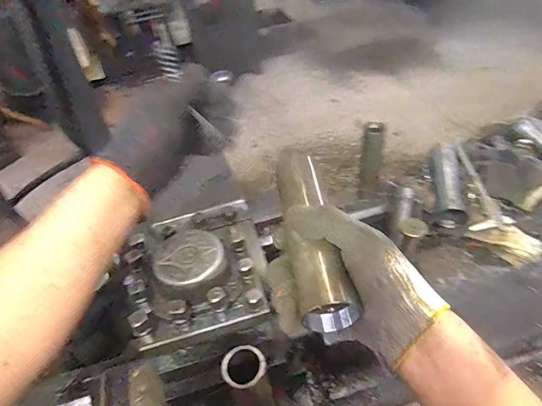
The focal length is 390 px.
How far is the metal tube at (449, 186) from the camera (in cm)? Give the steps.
Edges: (444, 145), (452, 229)
True span ≈ 17.1 cm
Span in pixels = √((452 - 444)² + (229 - 145)²) = 84 px
Depth = focal length × true span / span in pixels = 390 × 17.1 / 84 = 79.4 cm
